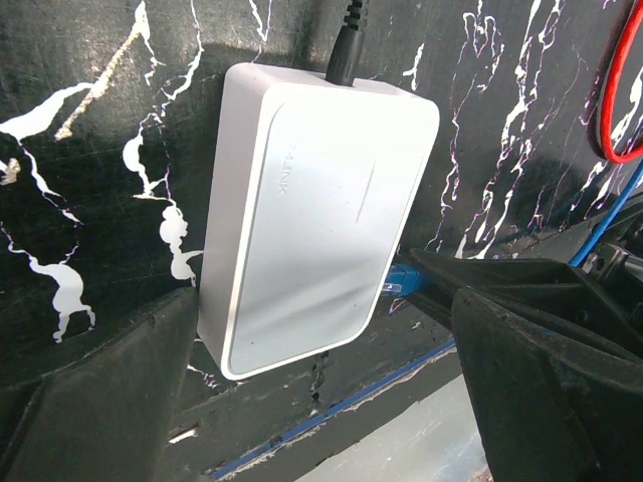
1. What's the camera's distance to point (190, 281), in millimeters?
148 millimeters
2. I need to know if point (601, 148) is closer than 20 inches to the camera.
Yes
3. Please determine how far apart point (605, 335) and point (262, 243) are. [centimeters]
14.1 centimeters
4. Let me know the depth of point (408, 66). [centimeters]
15.4 centimeters
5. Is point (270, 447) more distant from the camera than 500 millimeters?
No
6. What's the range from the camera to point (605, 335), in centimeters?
16.8 centimeters
